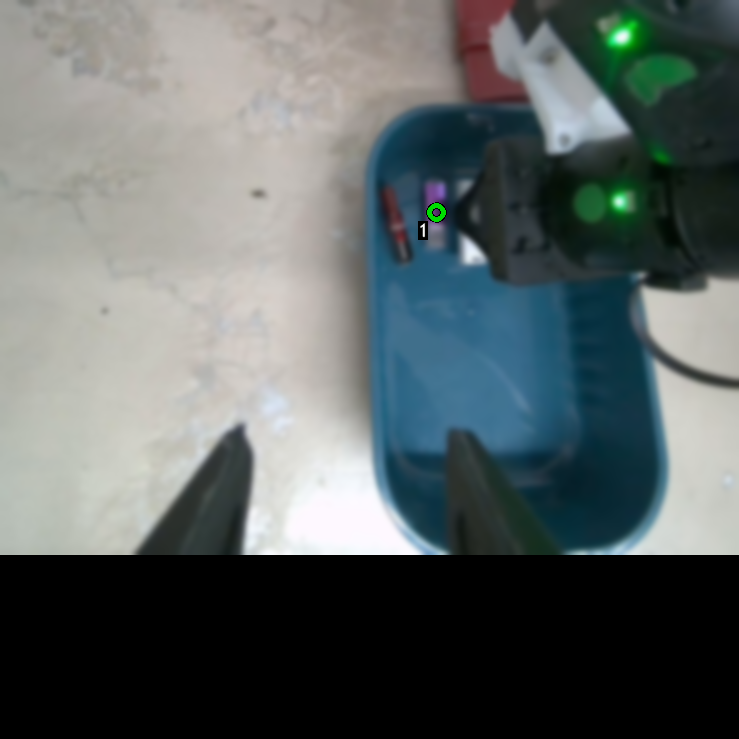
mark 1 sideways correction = 2.4 inches to the right
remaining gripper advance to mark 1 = 8.6 inches
